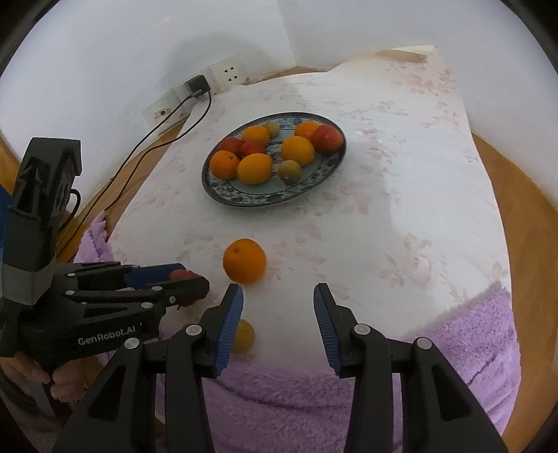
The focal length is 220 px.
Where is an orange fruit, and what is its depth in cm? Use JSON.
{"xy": [244, 257], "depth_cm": 15.7}
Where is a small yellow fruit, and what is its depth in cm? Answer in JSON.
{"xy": [244, 337], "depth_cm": 13.6}
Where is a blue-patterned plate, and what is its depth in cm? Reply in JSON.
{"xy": [233, 192], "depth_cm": 23.0}
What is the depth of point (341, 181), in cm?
21.0
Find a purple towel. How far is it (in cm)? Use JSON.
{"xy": [260, 409], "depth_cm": 10.5}
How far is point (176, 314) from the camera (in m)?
0.177
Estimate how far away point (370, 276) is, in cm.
15.4
